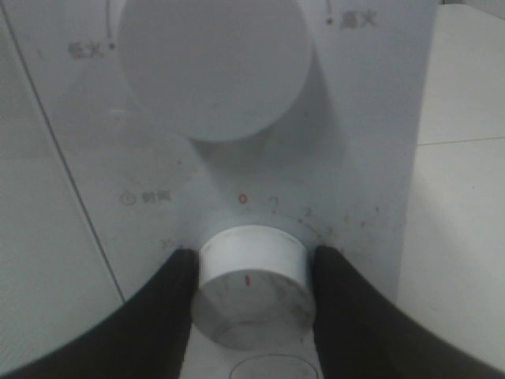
(1) how far left right up down to get on the round button at pixel (215,69)
Report lengths in cm.
Solution: 0.8 cm to the left, then 6.4 cm up
